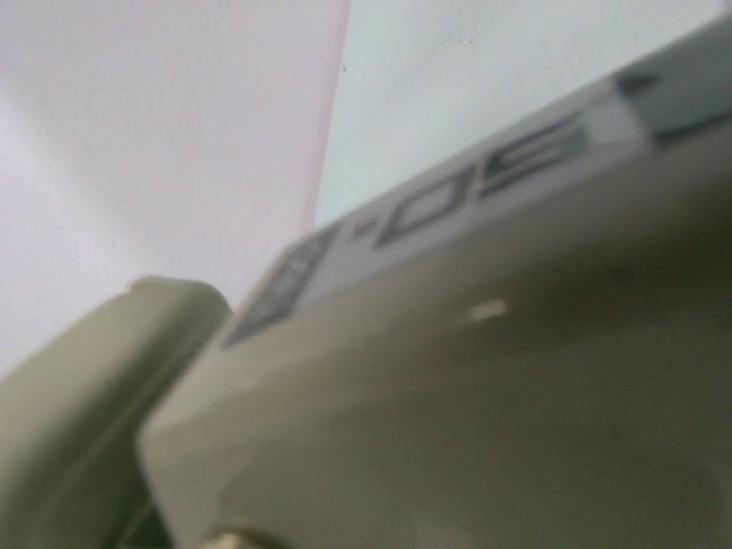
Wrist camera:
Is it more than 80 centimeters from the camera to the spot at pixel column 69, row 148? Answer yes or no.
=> No
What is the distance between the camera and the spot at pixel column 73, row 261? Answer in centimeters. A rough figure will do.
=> Roughly 54 centimeters
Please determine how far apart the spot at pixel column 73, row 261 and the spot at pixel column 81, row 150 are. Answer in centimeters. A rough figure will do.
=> Roughly 14 centimeters
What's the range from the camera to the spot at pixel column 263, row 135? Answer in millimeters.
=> Roughly 547 millimeters
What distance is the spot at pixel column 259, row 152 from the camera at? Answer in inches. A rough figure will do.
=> Roughly 23 inches
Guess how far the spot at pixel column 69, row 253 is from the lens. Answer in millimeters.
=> Roughly 535 millimeters
